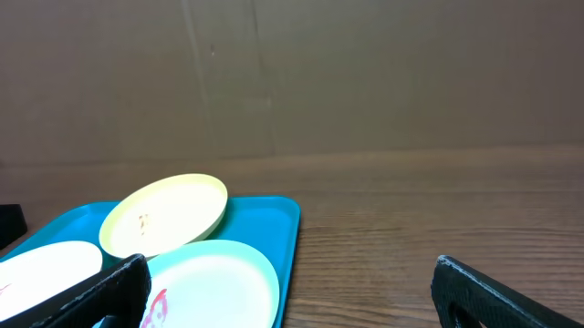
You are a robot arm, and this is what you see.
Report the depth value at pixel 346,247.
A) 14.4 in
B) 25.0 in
A
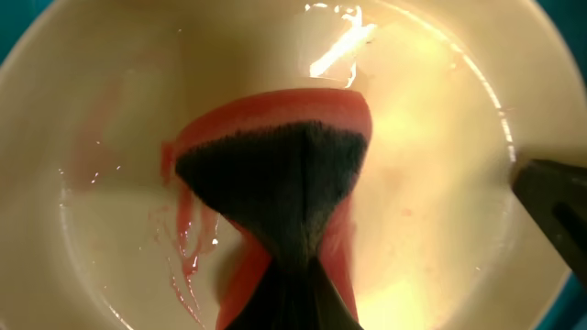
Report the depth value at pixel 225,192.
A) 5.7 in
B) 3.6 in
B
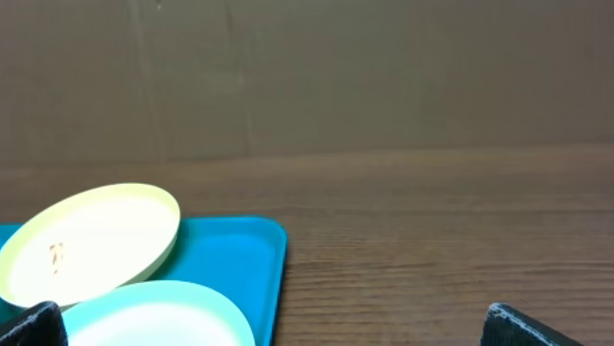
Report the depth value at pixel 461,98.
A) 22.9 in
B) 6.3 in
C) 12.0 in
A
